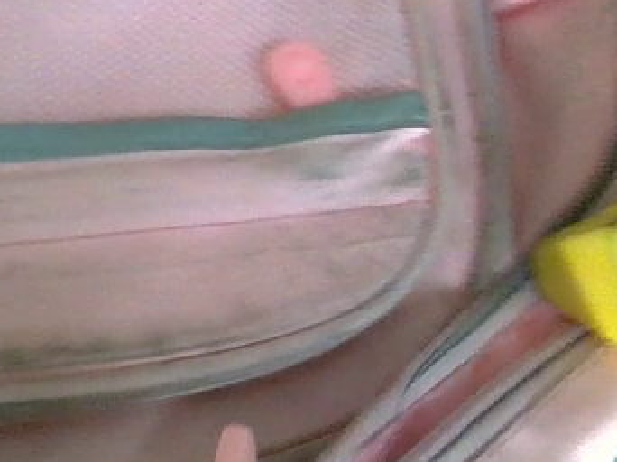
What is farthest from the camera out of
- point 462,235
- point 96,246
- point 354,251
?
point 462,235

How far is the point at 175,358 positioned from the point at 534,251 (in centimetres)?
10.1

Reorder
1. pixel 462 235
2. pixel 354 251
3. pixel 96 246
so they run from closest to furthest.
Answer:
1. pixel 96 246
2. pixel 354 251
3. pixel 462 235

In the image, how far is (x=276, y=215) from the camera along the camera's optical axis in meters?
0.151

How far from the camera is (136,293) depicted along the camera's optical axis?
0.136 metres

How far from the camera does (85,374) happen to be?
13.0 cm

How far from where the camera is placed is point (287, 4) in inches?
6.74

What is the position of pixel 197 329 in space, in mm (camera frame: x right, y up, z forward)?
(-23, -20, 140)

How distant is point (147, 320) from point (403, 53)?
9.4 cm

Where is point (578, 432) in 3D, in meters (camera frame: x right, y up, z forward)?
(0.061, -0.046, 0.164)

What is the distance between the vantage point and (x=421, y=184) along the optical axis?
171 millimetres

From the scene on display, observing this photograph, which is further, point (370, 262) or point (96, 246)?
point (370, 262)

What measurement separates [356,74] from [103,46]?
60 millimetres

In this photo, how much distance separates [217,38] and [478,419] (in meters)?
0.105

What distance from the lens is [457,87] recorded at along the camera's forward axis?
19.2cm

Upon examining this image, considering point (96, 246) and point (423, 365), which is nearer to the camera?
point (96, 246)

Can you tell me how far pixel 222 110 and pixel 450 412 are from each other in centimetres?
8.5

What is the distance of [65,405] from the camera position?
128mm

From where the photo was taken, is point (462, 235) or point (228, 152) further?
point (462, 235)

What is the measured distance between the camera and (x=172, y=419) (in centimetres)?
13.9

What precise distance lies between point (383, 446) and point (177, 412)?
4.5cm

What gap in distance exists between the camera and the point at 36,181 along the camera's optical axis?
134 mm

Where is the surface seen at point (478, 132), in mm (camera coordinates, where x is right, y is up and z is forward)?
(45, 26, 195)
